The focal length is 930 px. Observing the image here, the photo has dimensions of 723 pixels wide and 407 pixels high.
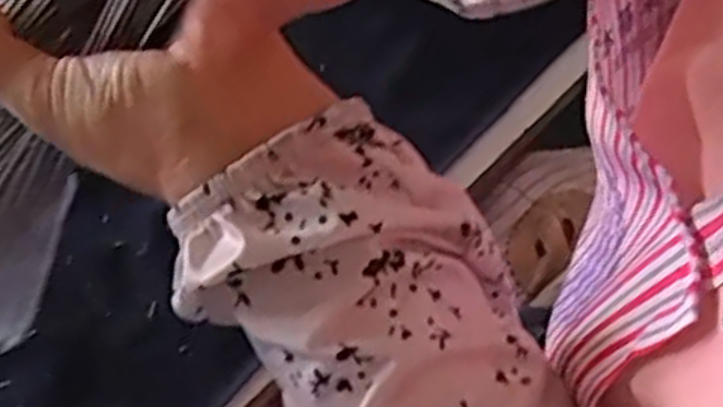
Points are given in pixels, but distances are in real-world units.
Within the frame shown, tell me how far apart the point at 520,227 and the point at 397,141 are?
276mm

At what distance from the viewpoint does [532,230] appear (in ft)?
1.749

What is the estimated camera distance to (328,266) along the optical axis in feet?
0.836

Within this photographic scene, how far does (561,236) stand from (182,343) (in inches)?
8.49

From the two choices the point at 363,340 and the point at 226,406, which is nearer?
the point at 363,340

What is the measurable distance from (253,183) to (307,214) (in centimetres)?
1.7

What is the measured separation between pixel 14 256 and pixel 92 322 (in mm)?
124

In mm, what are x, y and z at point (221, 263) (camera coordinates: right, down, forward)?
(-38, 16, 247)

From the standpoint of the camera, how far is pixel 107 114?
10.24 inches

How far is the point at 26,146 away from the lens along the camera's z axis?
30.3 centimetres

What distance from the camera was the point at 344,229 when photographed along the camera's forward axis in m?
0.246

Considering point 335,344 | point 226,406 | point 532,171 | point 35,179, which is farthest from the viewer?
point 532,171

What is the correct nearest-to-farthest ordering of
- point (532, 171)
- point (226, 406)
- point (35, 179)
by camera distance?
point (35, 179)
point (226, 406)
point (532, 171)

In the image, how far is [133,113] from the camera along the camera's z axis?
25.6 cm

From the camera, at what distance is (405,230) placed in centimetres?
25.9

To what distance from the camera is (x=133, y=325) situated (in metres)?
0.446

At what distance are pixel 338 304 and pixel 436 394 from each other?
36 millimetres

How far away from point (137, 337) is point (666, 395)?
281 mm

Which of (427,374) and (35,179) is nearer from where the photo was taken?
(427,374)

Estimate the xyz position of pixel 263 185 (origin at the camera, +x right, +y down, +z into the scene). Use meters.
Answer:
(-0.027, -0.005, 0.252)

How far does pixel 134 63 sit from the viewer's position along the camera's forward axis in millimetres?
264

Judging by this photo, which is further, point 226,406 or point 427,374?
point 226,406

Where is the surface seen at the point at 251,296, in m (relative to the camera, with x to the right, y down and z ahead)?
(-0.031, 0.026, 0.262)
